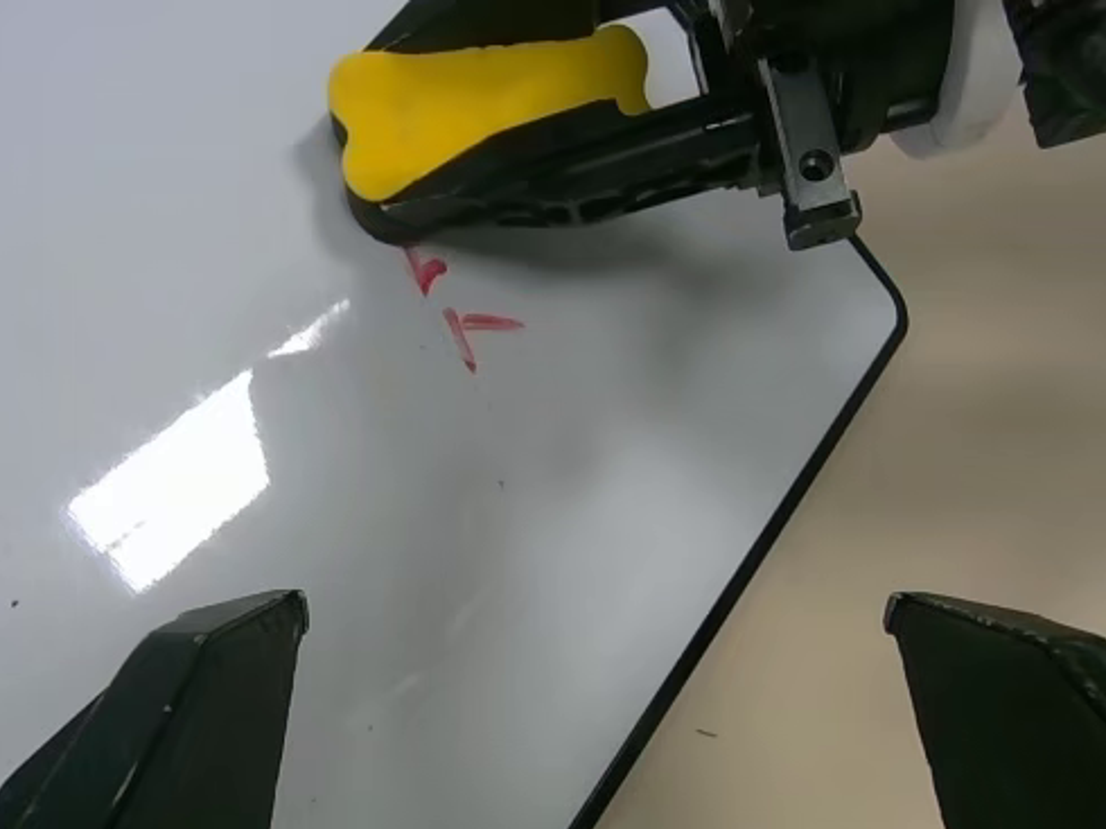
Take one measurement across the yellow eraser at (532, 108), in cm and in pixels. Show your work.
Actual size ≈ 6.1 cm
Edges: (346, 129), (644, 97)
Apparent size = sqrt((644 - 346)^2 + (129 - 97)^2) = 300 px
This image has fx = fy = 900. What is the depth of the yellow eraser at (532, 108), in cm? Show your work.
Depth = focal length * actual size / apparent size = 900 * 6.1 / 300 = 18.3 cm
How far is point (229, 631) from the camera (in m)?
0.080
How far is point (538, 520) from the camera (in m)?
0.187
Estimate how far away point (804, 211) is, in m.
0.162
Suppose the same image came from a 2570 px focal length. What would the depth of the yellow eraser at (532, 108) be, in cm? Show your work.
Depth = focal length * actual size / apparent size = 2570 * 6.1 / 300 = 52.3 cm
